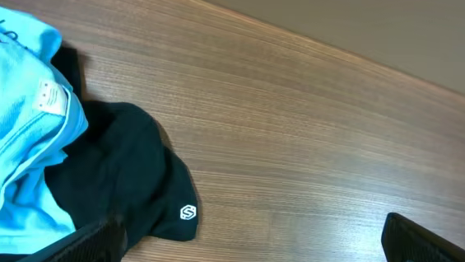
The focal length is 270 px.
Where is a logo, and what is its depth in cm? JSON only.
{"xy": [188, 212], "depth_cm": 31.0}
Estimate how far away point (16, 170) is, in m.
0.225
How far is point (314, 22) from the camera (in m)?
0.408
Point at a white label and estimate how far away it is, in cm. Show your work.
Position in the image: (50, 103)
Opposite edges: (48, 112), (55, 83)
Size in the image = √((55 − 48)² + (112 − 83)²) = 30 px
Real size ≈ 2.7 cm
Depth = focal length × real size / size in the image = 270 × 2.7 / 30 = 24.3 cm
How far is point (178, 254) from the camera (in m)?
0.315
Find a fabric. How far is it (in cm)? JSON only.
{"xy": [39, 119], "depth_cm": 22.5}
